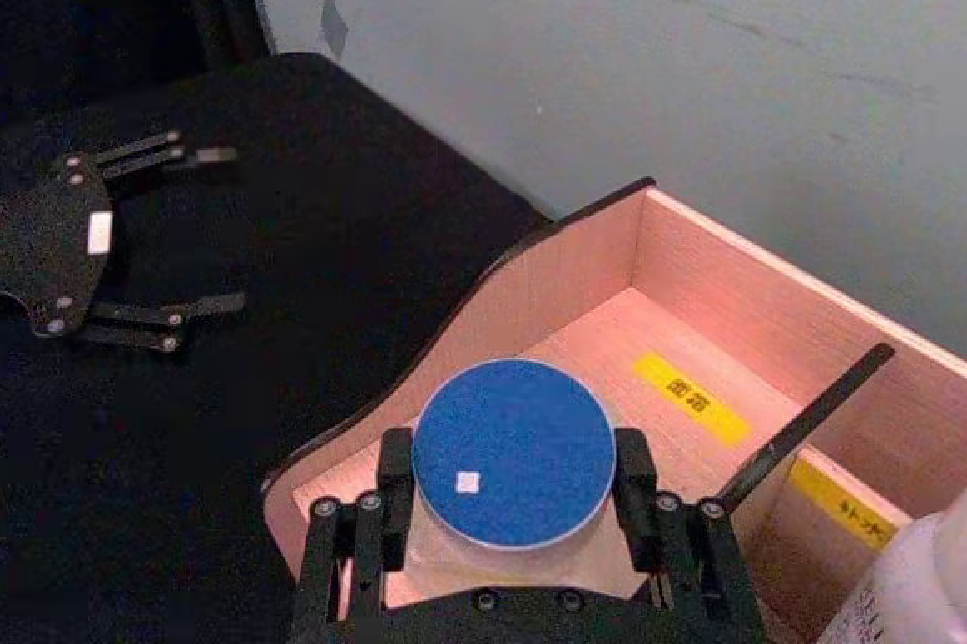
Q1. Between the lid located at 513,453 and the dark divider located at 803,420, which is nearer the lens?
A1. lid

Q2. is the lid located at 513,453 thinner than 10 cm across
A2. yes

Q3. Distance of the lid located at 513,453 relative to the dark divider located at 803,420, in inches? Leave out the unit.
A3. 3.7

